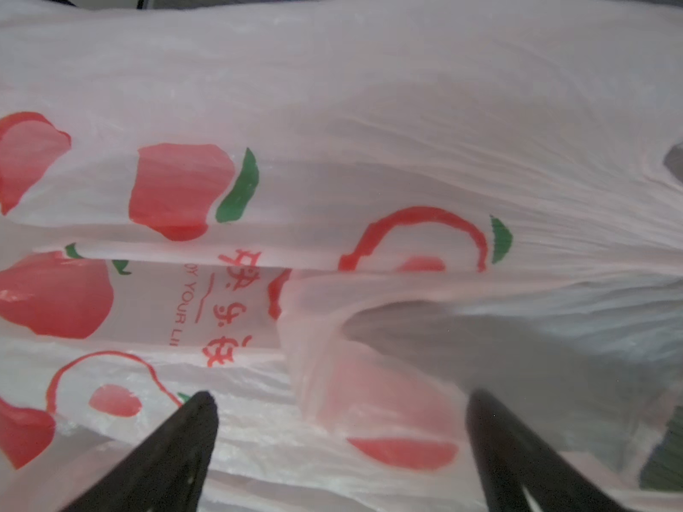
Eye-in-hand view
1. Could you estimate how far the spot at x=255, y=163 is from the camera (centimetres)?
14.3 centimetres
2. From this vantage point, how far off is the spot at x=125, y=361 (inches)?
5.9 inches
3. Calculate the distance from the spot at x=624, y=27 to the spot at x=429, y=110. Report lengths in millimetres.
83 millimetres
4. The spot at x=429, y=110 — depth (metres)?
0.132 metres
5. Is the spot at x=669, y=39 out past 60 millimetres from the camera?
Yes
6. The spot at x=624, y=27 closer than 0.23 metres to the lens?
Yes
